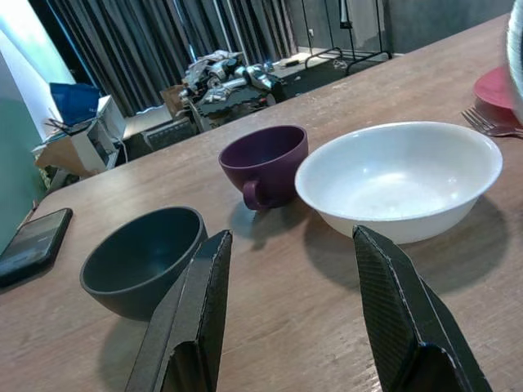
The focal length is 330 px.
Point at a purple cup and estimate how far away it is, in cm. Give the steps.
Location: (265, 166)
Opposite edges: (230, 181), (308, 155)
Apparent span = √((308 − 230)² + (181 − 155)²) = 82 px
True span ≈ 8.2 cm
Depth = focal length × true span / apparent span = 330 × 8.2 / 82 = 33.0 cm
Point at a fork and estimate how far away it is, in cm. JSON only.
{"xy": [490, 124], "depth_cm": 36.7}
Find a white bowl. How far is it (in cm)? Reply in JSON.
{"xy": [401, 177], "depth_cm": 31.9}
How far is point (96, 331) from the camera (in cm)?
28.0
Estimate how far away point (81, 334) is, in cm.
28.4
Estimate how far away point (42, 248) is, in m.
0.42
